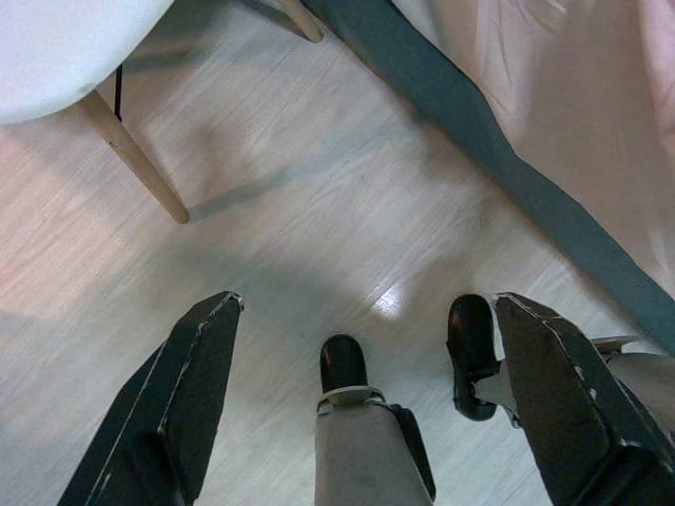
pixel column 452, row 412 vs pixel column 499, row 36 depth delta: 29.3 cm
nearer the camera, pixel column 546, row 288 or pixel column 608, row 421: pixel column 608, row 421
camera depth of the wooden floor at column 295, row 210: 66.4 cm
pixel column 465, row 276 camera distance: 67.4 cm
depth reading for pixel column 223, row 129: 65.5 cm
